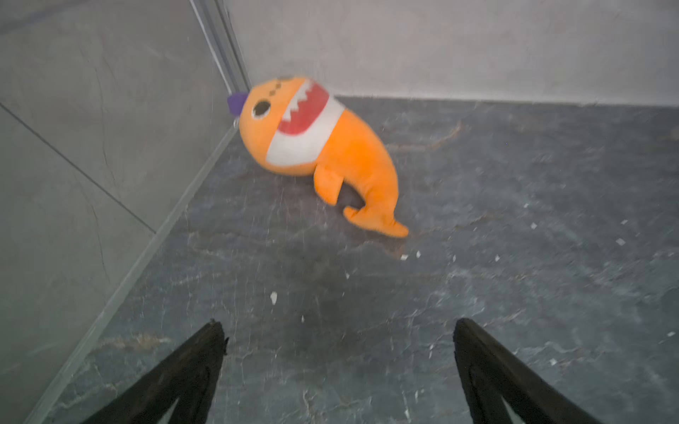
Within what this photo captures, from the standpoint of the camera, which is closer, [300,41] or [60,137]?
[60,137]

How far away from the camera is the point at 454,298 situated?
0.679 ft

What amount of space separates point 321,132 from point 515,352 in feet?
0.798

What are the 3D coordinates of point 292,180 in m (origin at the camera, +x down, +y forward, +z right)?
(-0.026, 0.305, -0.060)

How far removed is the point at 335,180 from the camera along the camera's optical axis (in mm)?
258

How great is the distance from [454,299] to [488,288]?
3.4cm

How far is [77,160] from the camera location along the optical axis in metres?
0.250

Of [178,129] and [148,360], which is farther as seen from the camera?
[178,129]

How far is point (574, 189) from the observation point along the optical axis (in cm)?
26.3

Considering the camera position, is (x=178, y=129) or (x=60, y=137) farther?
(x=178, y=129)

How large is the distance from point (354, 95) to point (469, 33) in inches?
7.61

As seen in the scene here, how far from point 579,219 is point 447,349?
193 millimetres

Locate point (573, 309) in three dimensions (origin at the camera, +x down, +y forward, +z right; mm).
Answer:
(83, 195, 193)

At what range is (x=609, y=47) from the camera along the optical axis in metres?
0.336

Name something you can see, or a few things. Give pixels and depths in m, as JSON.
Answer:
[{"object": "tabletop", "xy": [514, 256], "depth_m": 0.225}, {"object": "shark plush", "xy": [320, 147], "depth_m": 0.252}]

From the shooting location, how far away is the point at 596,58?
348 millimetres

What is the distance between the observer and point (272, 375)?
186mm

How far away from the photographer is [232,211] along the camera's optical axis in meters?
0.283
